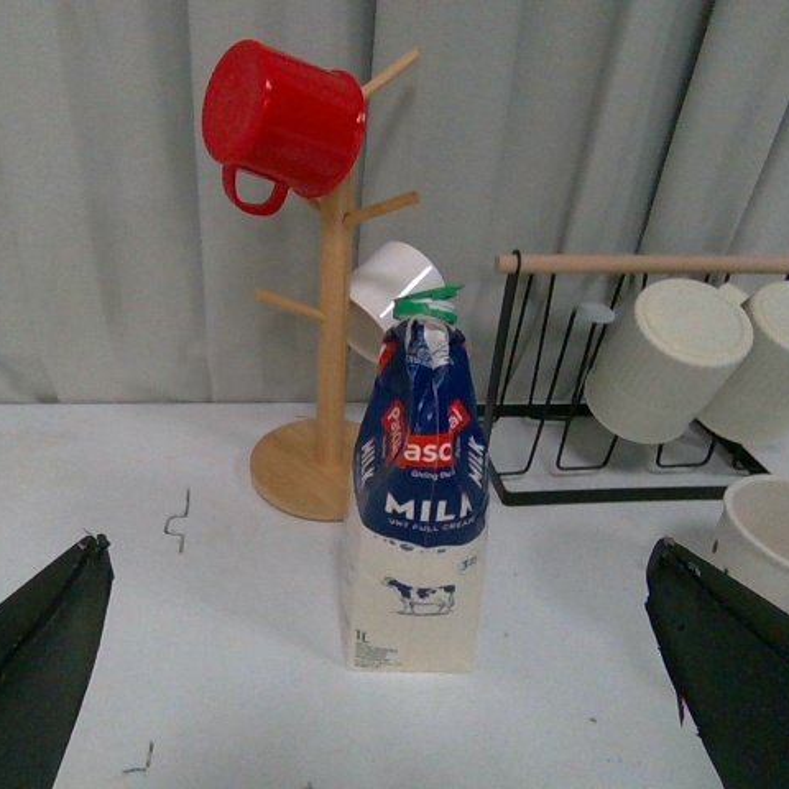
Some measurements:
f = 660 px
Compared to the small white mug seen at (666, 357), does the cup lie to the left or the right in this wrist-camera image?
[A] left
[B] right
A
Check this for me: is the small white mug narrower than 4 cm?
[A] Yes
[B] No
B
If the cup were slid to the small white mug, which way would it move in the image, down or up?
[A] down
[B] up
A
